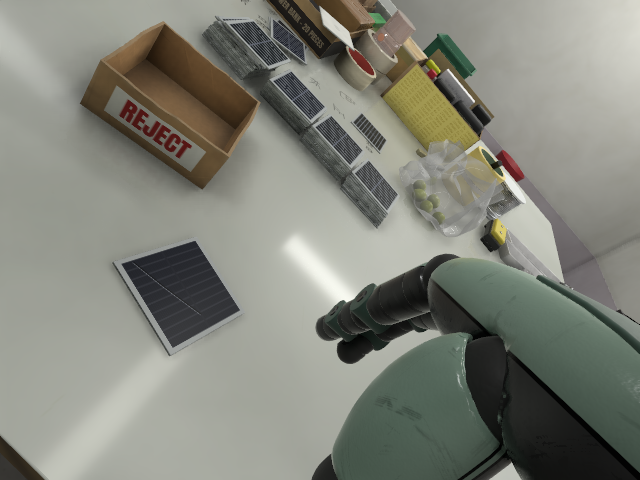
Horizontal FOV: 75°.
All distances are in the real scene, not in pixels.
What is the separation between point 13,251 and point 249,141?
0.974ft

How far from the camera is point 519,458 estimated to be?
0.199ft

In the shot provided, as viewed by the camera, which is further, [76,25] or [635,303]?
[635,303]

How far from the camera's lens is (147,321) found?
29.7 cm

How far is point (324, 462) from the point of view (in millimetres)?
89

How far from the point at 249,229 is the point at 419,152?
1.995 ft

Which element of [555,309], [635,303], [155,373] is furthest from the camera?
[635,303]

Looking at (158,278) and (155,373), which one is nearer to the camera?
(155,373)

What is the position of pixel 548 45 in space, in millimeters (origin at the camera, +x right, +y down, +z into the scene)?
(1577, -1343, 2884)

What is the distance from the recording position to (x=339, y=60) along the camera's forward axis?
2.850 ft

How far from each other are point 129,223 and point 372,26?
3.034 ft

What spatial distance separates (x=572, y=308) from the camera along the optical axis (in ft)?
0.235

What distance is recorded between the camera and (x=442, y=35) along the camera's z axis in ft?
7.971

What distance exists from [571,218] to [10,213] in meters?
3.802

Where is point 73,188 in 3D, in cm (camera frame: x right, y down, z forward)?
(-18.6, -3.9, 31.5)

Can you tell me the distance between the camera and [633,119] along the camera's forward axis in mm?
2916

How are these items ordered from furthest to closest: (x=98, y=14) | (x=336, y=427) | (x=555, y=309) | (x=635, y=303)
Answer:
1. (x=635, y=303)
2. (x=98, y=14)
3. (x=336, y=427)
4. (x=555, y=309)

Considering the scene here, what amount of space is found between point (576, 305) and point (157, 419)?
264 millimetres

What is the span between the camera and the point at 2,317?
0.786ft

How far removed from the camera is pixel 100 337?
0.270 metres

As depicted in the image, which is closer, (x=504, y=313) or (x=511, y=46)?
(x=504, y=313)

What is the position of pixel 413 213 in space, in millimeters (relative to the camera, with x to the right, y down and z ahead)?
(164, -46, 733)

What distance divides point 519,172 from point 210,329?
132.96 inches
